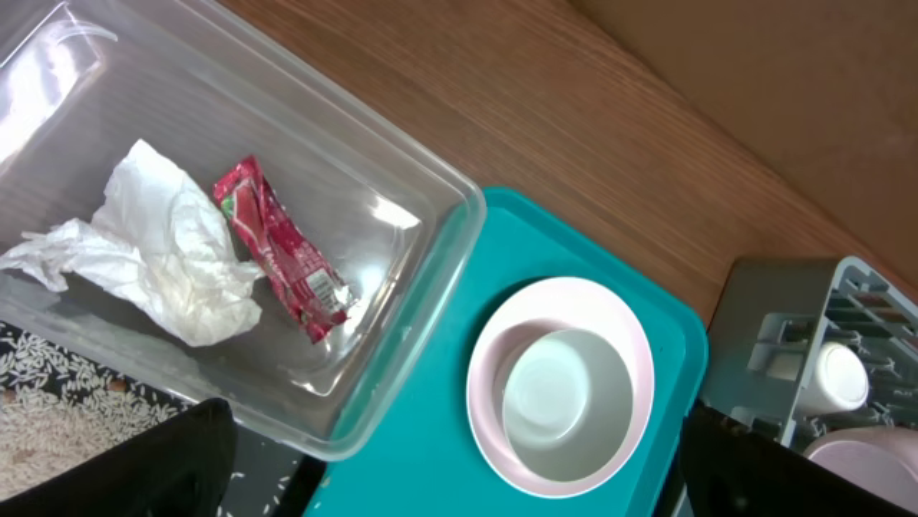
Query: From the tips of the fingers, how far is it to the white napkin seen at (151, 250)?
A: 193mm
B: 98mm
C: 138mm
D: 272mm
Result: D
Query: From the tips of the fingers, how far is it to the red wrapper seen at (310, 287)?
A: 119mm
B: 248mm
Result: B
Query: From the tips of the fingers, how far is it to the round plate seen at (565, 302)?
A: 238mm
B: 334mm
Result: B
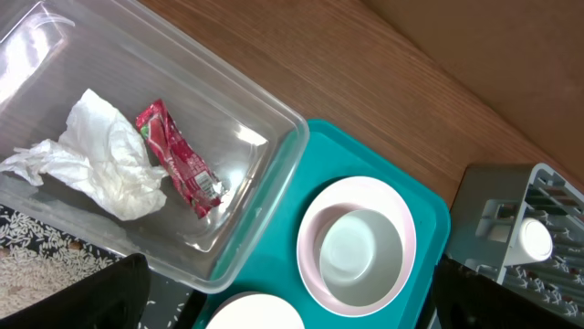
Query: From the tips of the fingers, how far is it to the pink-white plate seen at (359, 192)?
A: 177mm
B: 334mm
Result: B
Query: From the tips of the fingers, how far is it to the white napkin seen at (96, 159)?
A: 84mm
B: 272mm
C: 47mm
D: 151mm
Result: B
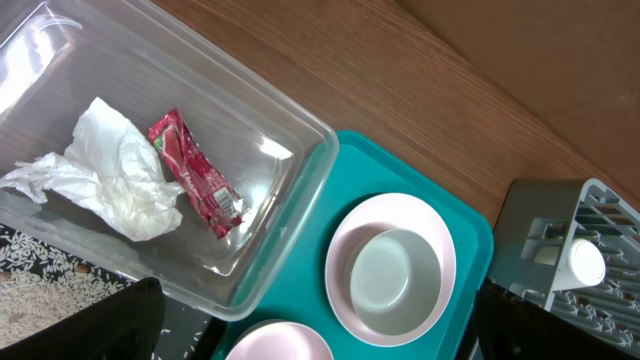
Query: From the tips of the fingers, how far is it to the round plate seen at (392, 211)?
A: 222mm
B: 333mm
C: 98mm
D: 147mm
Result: B
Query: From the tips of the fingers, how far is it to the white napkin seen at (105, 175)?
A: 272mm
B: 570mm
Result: A
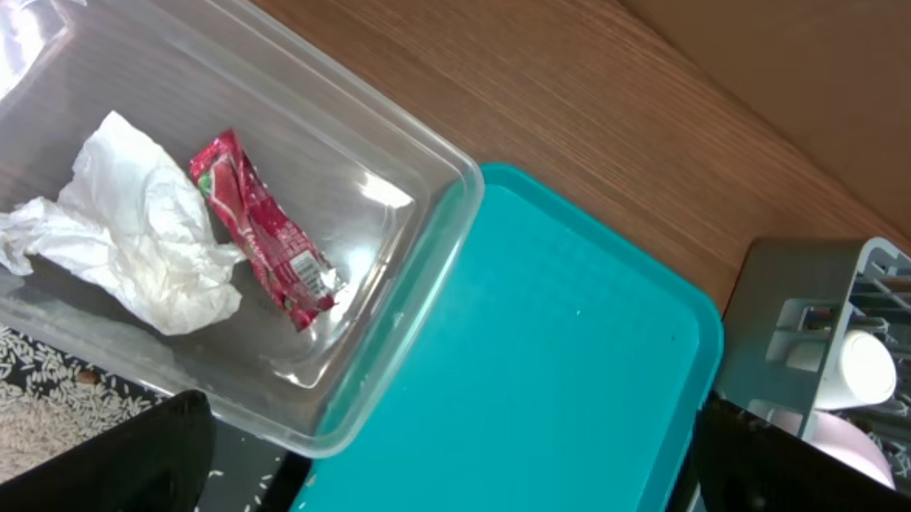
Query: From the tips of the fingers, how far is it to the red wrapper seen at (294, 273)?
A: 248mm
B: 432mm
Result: A
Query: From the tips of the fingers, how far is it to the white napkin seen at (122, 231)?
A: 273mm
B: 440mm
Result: A
